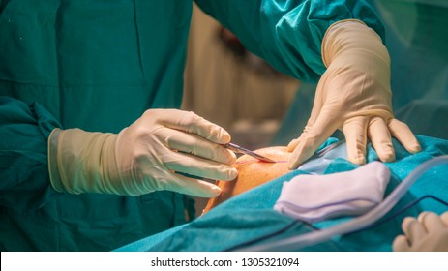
<question>The point at 157,147 further away than the white sterile cloth at 334,194?</question>
<answer>Yep</answer>
<question>Depth estimate for the point at 15,15, please.</question>
<answer>1.209 m</answer>
<question>Compute the norm of the vector from the point at 349,11 to the white latex glove at 143,156.</question>
<answer>0.385 m</answer>
<question>From the white sterile cloth at 334,194, how far is the point at 157,147?</question>
<answer>0.286 m</answer>
<question>how far apart the point at 32,38 and the point at 15,15</question>
<answer>0.039 m</answer>
